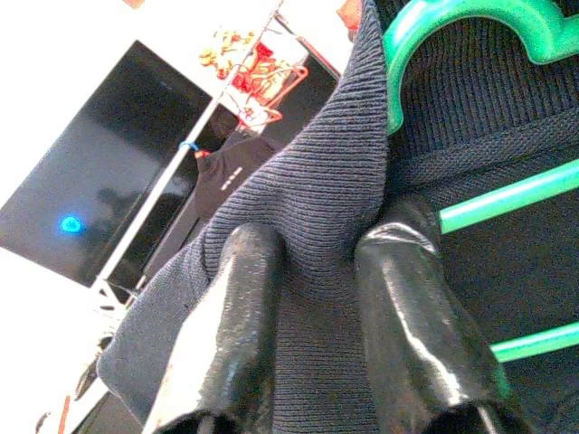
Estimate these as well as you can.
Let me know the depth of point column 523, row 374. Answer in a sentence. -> Point column 523, row 374 sits about 11.8 cm away.
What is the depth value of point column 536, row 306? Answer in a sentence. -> Its depth is about 10.5 cm.
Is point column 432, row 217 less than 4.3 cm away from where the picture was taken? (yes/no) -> no
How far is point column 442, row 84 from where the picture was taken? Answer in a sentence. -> That's 8.4 cm.
